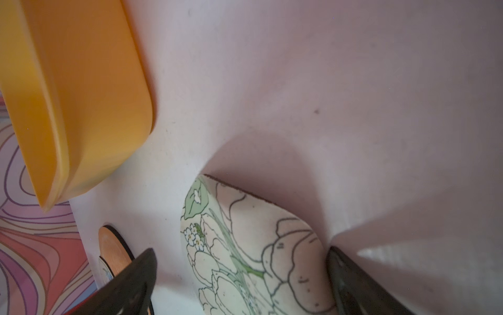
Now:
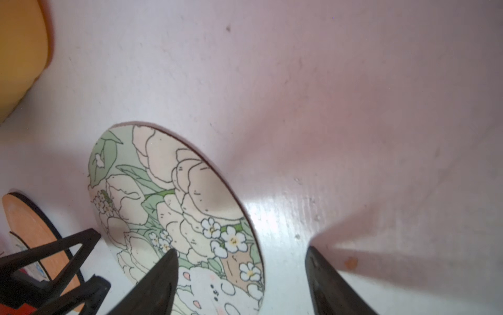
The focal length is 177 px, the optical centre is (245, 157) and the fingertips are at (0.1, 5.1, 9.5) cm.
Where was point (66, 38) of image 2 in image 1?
[165, 116]
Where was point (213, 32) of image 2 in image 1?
[301, 114]
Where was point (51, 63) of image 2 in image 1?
[151, 132]
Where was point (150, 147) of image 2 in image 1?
[235, 212]
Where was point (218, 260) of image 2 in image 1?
out of view
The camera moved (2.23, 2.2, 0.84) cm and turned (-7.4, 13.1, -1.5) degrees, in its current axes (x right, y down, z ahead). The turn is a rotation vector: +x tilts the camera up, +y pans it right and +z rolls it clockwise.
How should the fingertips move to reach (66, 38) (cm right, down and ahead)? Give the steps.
Match in image 1: (165, 116)
Lens distortion: small, but non-square pixels can throw off triangulation
Depth by eye: about 12.1 cm
Right of the camera: about -12.3 cm
Down from the camera: about -7.6 cm
From the fingertips = (right, down, depth) - fingertips = (-12.3, -7.6, 12.1) - (0.1, 5.1, 9.5) = (-12.4, -12.7, 2.6) cm
Would closing now pinch that exact spot? no
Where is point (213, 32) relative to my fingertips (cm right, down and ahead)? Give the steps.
Match in image 1: (301, 114)
Lens distortion: small
With the camera's turn undone = (301, 114) rotated by (7.4, -13.1, 1.5) degrees = (261, 92)
Parallax in y = 92 - 32 = 60 px
Pixels from centre = 92 - 157 = -65 px
Depth = (focal length * move down - pixels from centre * move ahead) / parallax = (177 * 2.2 - (-65) * 0.84) / 60 = (389.4 - (-54.6)) / 60 = 444 / 60 = 7.4 cm
Right of the camera: about -1.3 cm
Down from the camera: about -4.9 cm
From the fingertips = (right, down, depth) - fingertips = (-1.3, -4.9, 7.4) - (0.1, 5.1, 9.5) = (-1.4, -10.0, -2.1) cm
Would closing now pinch that exact spot? no
